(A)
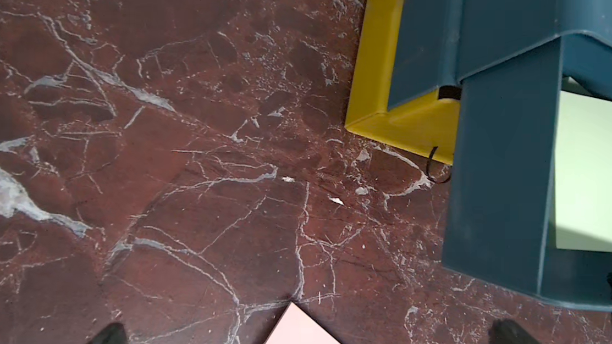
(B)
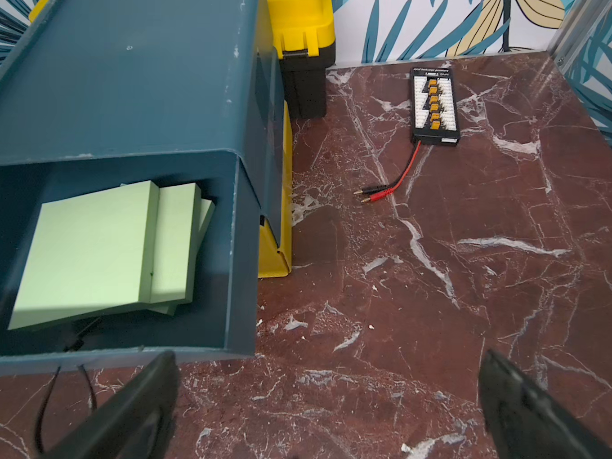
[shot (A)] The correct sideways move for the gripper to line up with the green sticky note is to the right.
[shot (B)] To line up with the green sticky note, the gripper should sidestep left.
